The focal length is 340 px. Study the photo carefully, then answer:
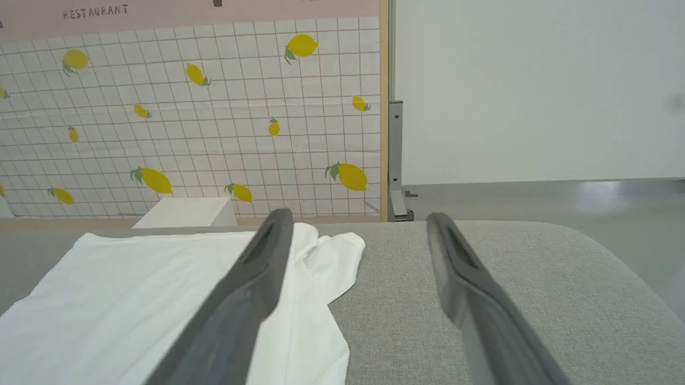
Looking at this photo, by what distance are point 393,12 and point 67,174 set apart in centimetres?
108.2

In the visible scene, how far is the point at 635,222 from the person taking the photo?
102.4cm

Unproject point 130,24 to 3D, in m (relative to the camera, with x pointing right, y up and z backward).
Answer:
(-0.514, 0.409, -0.814)

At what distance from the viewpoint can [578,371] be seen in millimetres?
277

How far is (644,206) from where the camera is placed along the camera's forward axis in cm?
109.0

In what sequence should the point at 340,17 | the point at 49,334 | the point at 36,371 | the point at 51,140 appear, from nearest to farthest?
the point at 36,371
the point at 49,334
the point at 340,17
the point at 51,140

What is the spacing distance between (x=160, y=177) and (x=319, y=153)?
0.491 metres

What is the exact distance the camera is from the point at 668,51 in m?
0.890

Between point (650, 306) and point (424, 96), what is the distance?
780 mm

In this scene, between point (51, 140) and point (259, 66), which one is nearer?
point (259, 66)

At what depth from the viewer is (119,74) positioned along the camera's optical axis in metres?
0.877

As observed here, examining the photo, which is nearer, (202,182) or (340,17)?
(340,17)

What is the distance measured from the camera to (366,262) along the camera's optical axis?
1.334 ft

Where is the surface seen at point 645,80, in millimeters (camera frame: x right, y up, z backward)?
(871, 323, -931)

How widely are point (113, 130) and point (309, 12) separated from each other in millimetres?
645

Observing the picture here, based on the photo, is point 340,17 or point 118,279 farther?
point 340,17

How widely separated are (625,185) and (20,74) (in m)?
1.961

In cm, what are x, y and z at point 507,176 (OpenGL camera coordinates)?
(54.7, 5.2, -111.0)

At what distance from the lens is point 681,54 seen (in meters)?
0.891

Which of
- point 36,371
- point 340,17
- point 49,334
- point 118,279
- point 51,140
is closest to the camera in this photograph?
point 36,371

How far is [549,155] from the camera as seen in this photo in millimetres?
1063

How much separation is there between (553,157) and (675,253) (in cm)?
41.1

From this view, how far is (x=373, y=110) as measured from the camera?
879 mm
